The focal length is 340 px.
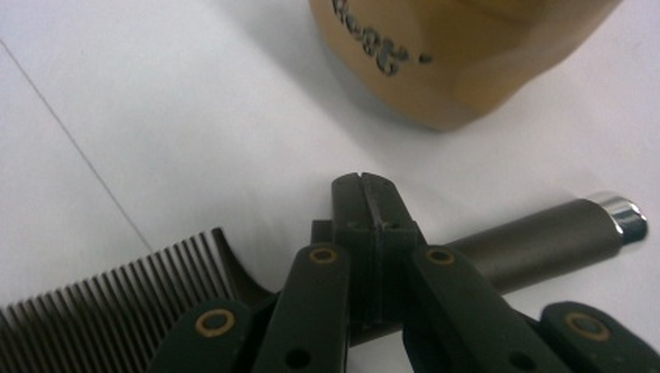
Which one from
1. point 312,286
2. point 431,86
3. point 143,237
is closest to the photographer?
point 312,286

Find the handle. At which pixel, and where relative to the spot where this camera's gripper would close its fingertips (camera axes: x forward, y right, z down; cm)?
(545,233), offset (-1.1, 5.6, 0.8)

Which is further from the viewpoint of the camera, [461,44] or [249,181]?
[249,181]

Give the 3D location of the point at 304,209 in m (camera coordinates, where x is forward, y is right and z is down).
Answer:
(0.113, -0.008, 0.008)

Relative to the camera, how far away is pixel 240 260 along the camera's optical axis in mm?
111

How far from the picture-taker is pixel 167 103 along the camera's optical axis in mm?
123

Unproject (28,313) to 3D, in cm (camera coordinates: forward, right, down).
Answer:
(9.8, -8.8, 3.7)

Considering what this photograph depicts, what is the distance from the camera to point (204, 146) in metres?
0.12

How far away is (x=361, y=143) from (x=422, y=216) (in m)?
0.03

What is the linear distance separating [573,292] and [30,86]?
20.3 centimetres

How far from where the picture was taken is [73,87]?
0.412ft

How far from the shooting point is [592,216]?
0.335ft

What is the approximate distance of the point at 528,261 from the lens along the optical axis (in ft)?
0.32

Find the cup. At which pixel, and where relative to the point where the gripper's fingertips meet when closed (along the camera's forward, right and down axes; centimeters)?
[467, 55], offset (-3.9, 2.1, -3.5)

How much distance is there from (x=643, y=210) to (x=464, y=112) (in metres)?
0.07

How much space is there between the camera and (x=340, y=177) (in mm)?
115

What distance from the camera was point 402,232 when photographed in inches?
2.91

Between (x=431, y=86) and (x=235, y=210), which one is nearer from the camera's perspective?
(x=431, y=86)

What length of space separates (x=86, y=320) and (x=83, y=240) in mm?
34
